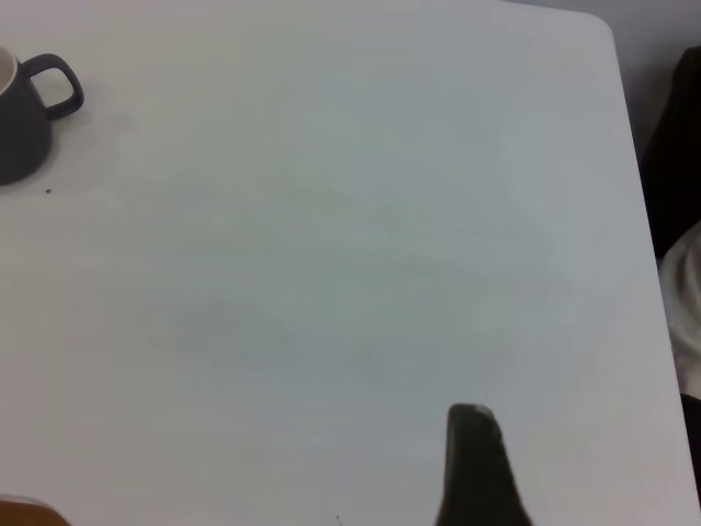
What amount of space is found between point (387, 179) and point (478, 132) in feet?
0.358

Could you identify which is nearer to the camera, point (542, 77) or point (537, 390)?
point (537, 390)

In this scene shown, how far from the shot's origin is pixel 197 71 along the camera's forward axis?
0.653 m

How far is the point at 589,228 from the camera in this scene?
1.944 feet

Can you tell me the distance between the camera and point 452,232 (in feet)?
1.900

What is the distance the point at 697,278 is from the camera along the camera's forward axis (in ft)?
2.786

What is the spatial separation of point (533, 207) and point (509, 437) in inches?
8.49

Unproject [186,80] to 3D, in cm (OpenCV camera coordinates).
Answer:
(-15.2, -18.1, 64.6)

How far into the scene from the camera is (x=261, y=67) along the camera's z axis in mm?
663

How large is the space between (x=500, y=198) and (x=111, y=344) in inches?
13.84

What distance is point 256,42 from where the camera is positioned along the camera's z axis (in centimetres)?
68.1

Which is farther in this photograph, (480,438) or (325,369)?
(325,369)

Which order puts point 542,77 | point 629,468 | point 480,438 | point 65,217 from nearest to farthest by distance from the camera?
point 480,438 < point 629,468 < point 65,217 < point 542,77

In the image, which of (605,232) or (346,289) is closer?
(346,289)

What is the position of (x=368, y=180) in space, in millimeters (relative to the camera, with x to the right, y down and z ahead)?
(22, -80, 602)

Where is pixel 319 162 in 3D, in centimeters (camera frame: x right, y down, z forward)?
(-2.3, -9.7, 60.8)

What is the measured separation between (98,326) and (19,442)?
0.316 ft

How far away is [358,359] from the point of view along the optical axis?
1.678ft

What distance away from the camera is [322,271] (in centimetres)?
54.9

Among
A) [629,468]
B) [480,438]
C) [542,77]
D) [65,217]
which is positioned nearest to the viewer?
[480,438]

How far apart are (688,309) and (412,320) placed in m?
0.512

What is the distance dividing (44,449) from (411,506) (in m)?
0.254

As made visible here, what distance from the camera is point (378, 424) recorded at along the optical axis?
1.597 ft
